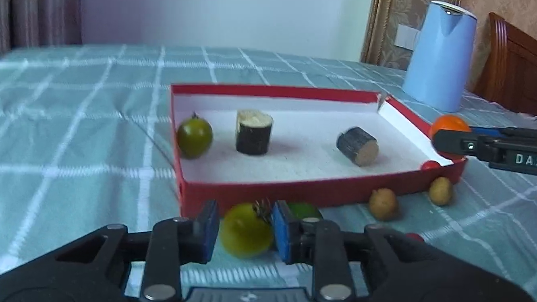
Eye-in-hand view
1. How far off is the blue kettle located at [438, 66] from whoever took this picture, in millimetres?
~542mm
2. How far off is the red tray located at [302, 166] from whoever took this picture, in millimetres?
~288mm
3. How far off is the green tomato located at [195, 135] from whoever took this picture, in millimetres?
~262mm
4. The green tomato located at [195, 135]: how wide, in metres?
~0.032m
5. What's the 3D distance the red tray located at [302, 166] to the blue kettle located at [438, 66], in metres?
~0.472m
